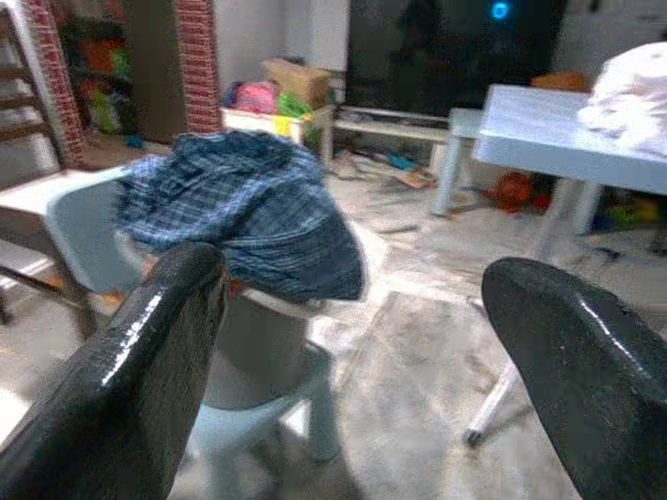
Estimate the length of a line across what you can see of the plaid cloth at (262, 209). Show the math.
Actual span ≈ 30.3 cm
Edge pixels: (134, 163), (356, 243)
Apparent span = sqrt((356 - 134)^2 + (243 - 163)^2) = 236 px
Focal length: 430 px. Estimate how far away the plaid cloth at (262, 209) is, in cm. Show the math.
Depth = focal length * actual span / apparent span = 430 * 30.3 / 236 = 55.2 cm
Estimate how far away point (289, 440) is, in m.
0.978
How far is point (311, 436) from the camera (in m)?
0.919
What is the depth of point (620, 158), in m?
0.554
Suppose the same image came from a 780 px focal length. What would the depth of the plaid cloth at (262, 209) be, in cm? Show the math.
Depth = focal length * actual span / apparent span = 780 * 30.3 / 236 = 100.1 cm
